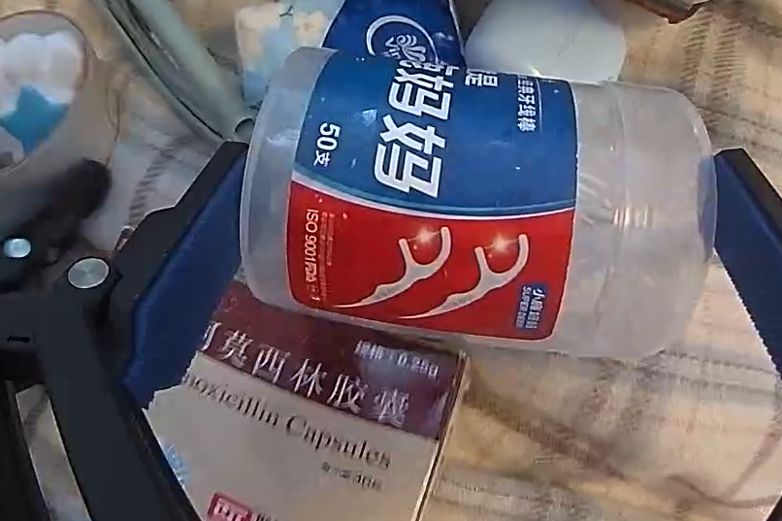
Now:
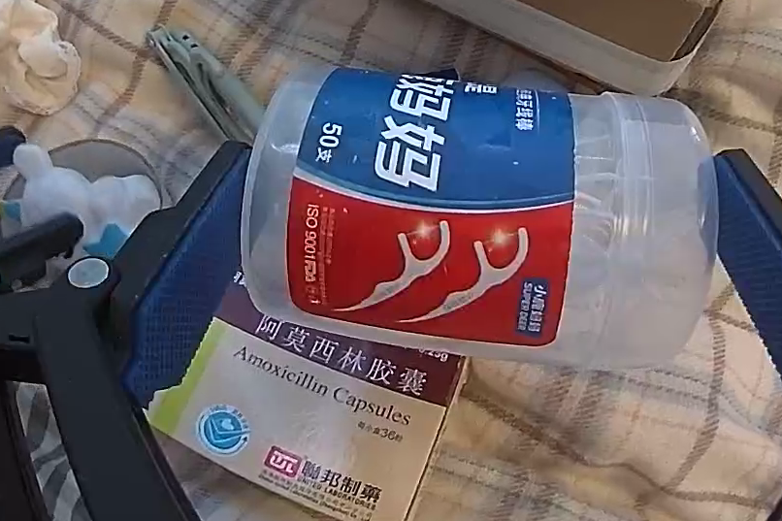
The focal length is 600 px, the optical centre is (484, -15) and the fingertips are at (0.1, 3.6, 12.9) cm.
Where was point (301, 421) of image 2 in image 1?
[257, 464]
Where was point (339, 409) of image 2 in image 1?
[300, 447]
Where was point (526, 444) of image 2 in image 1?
[547, 458]
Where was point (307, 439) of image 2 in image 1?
[263, 486]
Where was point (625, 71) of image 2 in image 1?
out of view
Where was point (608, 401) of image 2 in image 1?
[658, 408]
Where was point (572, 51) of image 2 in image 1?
out of view
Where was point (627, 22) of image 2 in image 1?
out of view
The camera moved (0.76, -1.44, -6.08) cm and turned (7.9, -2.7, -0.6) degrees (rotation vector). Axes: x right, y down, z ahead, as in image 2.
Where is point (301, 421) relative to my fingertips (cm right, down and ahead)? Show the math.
Match in image 1: (257, 464)
Lens distortion: too large to triangulate
Depth ≈ 14.4 cm
Right of the camera ≈ -5.7 cm
Down from the camera ≈ 13.6 cm
Offset = (right, down, depth) - fingertips = (-5.7, 13.6, 14.4) - (0.1, 3.6, 12.9) = (-5.8, 10.0, 1.5) cm
Would closing now pinch that exact spot? no
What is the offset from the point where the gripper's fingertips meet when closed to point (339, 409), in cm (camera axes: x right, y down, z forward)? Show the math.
Match in image 1: (300, 447)
Lens distortion: noticeable, but triangulation still works here
Without the rotation = (300, 447) rotated by (-7.9, 2.7, 0.6) degrees = (303, 585)
Disparity in y = 585 - 409 = 176 px
Pixels from centre = 585 - (-15) = 600 px
Depth = (focal length × move down - pixels from centre × move ahead) / disparity = (600 × (-1.44) - 600 × (-6.08)) / 176 = (-864 - (-3648)) / 176 = 2784 / 176 = 15.8 cm
Right of the camera ≈ -4.9 cm
Down from the camera ≈ 14.0 cm
Offset = (right, down, depth) - fingertips = (-4.9, 14.0, 15.8) - (0.1, 3.6, 12.9) = (-5.0, 10.4, 2.9) cm
Would closing now pinch that exact spot? no
